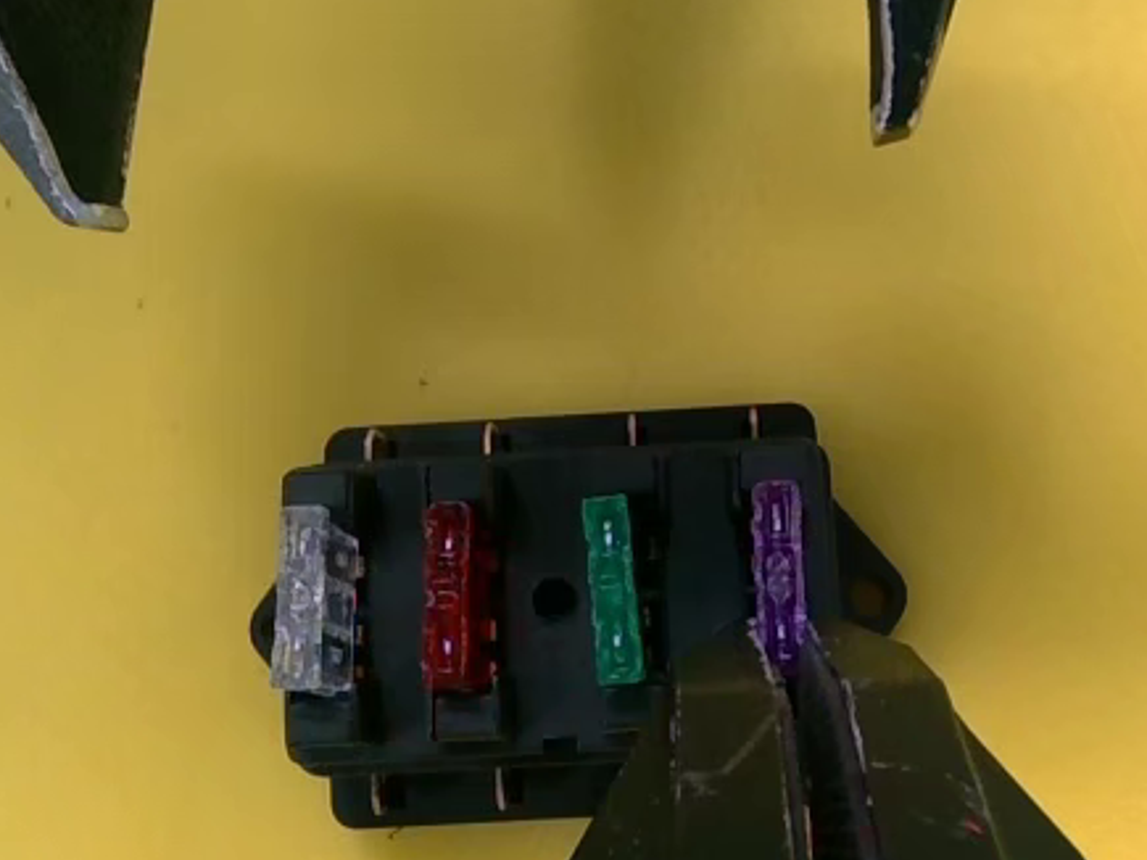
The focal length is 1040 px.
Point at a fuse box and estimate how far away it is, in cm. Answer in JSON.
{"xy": [560, 613], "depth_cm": 11.8}
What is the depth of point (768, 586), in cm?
10.4
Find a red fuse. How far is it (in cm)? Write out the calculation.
Pixel: (457, 597)
Edge pixels: (460, 502), (460, 692)
Span in the image = 692 - 502 = 190 px
True span ≈ 2.0 cm
Depth = focal length × true span / span in the image = 1040 × 2.0 / 190 = 10.9 cm
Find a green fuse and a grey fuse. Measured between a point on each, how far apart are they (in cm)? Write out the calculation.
Green fuse: at (610, 589), depth ≈ 11.1 cm
Grey fuse: at (312, 600), depth ≈ 10.8 cm
Gap across the image ≈ 3.1 cm
Depth gap = 11.1 - 10.8 = 0.3 cm
Straight-line distance = √(gap across the image² + depth gap²) = √(3.1² + 0.3²) = 3.1 cm
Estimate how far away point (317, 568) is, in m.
0.11
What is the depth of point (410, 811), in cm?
12.7
